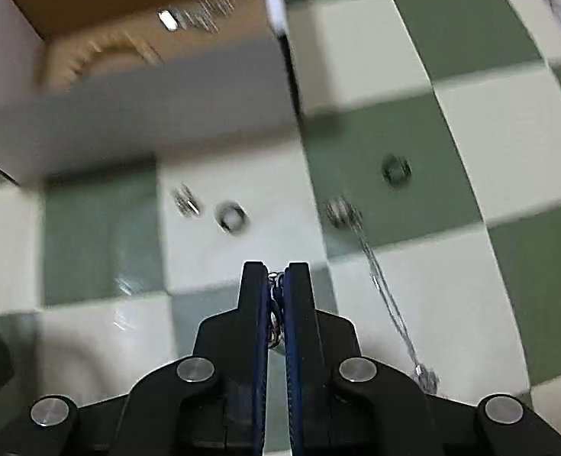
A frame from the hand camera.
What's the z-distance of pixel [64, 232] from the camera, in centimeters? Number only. 24.0
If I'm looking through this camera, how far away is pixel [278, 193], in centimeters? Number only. 23.0
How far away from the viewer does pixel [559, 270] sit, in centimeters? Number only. 19.5
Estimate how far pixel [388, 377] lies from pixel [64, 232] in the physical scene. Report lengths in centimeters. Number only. 21.5
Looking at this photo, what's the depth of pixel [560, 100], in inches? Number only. 8.8
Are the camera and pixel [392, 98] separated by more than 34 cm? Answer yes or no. No
